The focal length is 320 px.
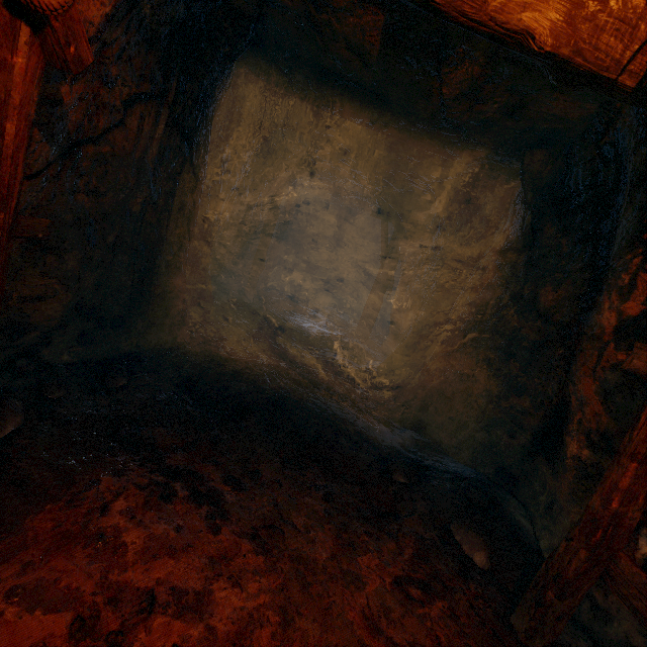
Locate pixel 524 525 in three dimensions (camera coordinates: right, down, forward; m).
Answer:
(2.25, 2.26, 3.63)

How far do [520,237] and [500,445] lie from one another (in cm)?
294

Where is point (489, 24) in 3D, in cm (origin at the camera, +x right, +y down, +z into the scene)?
(91, -163, 177)

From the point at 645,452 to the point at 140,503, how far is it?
342 centimetres

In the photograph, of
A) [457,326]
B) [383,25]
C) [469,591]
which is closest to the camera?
[469,591]

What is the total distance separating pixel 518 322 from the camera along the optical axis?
4418mm

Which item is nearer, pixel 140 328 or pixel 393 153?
pixel 140 328

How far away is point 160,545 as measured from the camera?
2.11 metres

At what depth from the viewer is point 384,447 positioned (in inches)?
183

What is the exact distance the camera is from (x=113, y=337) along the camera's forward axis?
14.4ft

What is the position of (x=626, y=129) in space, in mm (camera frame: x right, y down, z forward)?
(2941, -1881, 3143)

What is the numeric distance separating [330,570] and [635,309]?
11.0 feet

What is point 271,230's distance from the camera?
10.4 meters

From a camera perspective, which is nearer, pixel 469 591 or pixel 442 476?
pixel 469 591

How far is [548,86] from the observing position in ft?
11.0

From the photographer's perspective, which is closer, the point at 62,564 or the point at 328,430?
the point at 62,564

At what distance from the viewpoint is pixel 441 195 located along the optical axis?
7184 mm

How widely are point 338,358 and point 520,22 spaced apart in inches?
257

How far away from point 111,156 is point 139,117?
20.5 inches

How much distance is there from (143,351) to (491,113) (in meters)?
5.69

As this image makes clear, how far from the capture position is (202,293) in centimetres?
674

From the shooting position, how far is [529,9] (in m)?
1.69

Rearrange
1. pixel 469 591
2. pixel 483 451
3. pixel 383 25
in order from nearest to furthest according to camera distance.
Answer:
pixel 469 591 → pixel 383 25 → pixel 483 451
